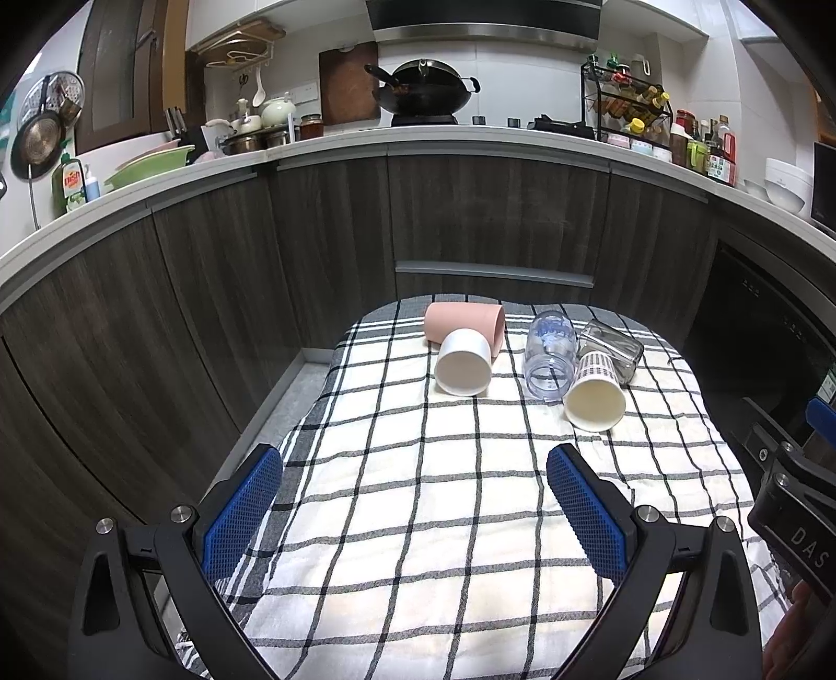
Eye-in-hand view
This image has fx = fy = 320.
Let's figure out how wide the white cup @ (x=463, y=364) is.
About 6.3 centimeters
Tell me which of the pink cup @ (x=445, y=317) and the black-and-white checked cloth @ (x=416, y=546) is more distant from the lens.
The pink cup
What's the z-distance of the white cup @ (x=463, y=364) from the camera?
About 37.1 centimeters
